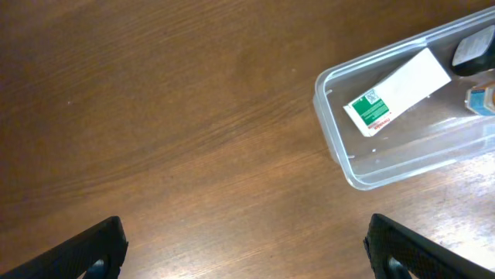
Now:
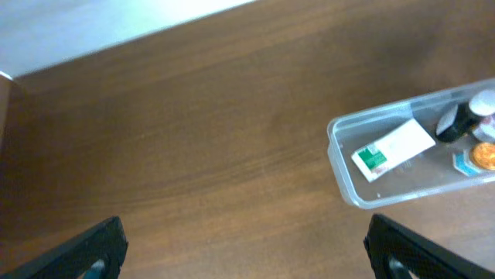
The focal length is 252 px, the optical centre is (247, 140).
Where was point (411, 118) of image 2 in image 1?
[424, 47]
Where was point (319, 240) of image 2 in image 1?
[306, 206]
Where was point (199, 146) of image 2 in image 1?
[148, 108]
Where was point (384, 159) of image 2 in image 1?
[386, 109]
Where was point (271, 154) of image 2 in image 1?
[241, 111]
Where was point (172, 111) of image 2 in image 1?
[100, 62]
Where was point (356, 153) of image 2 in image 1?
[351, 105]
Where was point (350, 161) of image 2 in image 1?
[343, 113]
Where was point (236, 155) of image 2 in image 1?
[197, 116]
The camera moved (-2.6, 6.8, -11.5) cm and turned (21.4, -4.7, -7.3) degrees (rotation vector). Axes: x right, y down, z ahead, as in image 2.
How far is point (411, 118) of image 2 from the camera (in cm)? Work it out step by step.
In image 1: (424, 47)
Lens distortion: small
With the camera's turn undone = (424, 47) rotated by (-21.4, 4.7, 7.3) degrees = (452, 167)
Parallax in y = 167 - 118 = 49 px
Pixels from centre = 167 - 140 = 27 px
Depth = (focal length * move down - pixels from centre * move ahead) / parallax = (252 * 6.8 - 27 * (-11.5)) / 49 = (1713.6 - (-310.5)) / 49 = 2024.1 / 49 = 41.3 cm
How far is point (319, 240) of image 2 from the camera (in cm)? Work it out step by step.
In image 1: (306, 206)
Lens distortion: small
With the camera's turn undone = (306, 206) rotated by (-21.4, 4.7, 7.3) degrees = (325, 338)
Parallax in y = 338 - 240 = 98 px
Pixels from centre = 338 - 140 = 198 px
Depth = (focal length * move down - pixels from centre * move ahead) / parallax = (252 * 6.8 - 198 * (-11.5)) / 98 = (1713.6 - (-2277)) / 98 = 3990.6 / 98 = 40.7 cm
